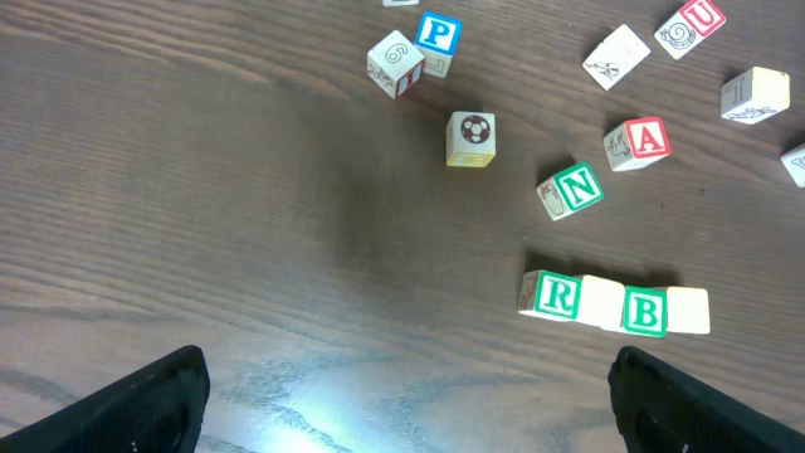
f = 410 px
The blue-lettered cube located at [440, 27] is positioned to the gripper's right.
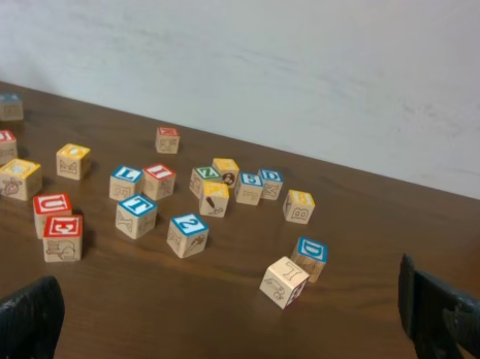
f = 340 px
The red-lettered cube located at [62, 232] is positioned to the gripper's left.
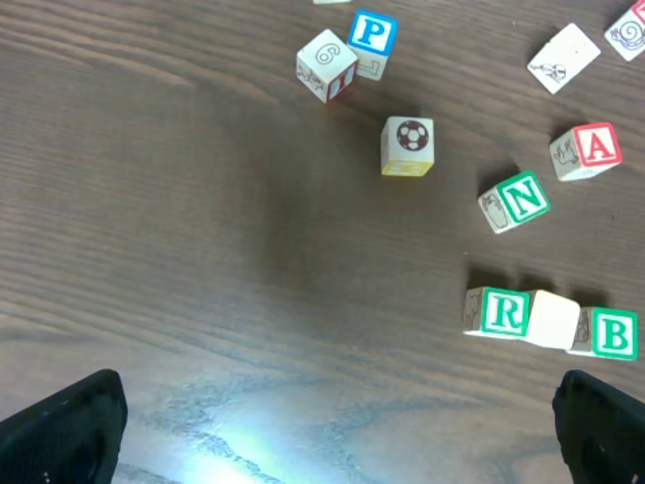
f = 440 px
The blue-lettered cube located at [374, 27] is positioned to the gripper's right.
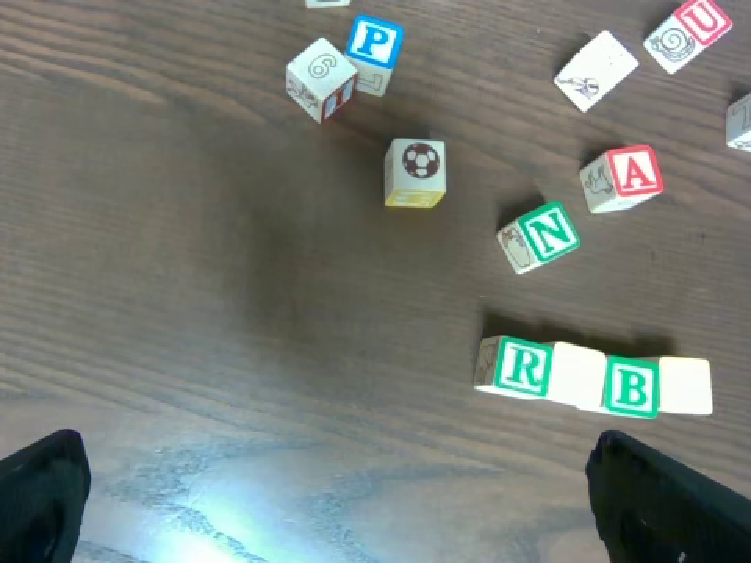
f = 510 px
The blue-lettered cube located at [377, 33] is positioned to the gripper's right.
